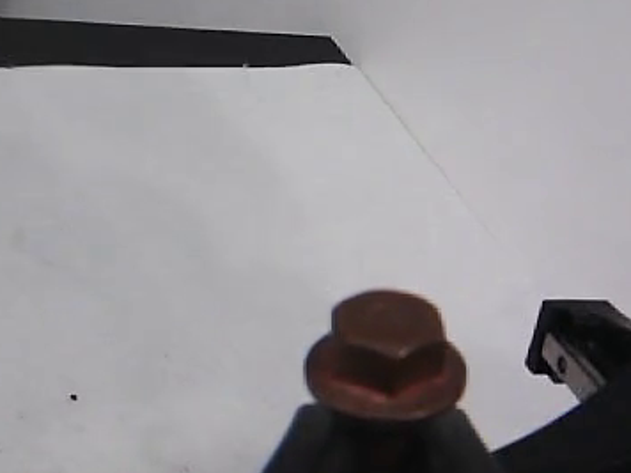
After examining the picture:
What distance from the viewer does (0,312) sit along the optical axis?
0.446 meters

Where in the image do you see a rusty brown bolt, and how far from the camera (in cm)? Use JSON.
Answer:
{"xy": [387, 353], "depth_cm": 9.6}

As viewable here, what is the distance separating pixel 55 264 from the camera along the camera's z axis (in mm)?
484

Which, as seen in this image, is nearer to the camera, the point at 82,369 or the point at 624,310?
the point at 82,369

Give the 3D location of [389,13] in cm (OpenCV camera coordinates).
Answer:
(6.9, -20.9, 81.5)

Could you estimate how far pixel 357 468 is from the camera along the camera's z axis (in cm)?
10.3

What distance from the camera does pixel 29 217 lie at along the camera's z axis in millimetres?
495

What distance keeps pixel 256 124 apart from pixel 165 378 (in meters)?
0.264

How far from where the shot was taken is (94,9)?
1.065 meters

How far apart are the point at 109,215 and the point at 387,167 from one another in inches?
11.73

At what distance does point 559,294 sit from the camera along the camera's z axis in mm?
767

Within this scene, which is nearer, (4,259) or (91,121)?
(4,259)

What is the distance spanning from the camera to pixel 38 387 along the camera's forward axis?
43.1 centimetres

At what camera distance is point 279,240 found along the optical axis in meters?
0.607

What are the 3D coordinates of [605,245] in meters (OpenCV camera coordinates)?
(0.246, 0.008, 0.730)

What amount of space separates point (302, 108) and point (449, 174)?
16.2 cm

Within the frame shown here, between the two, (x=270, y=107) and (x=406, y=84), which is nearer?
(x=270, y=107)

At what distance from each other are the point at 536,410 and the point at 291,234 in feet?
0.754
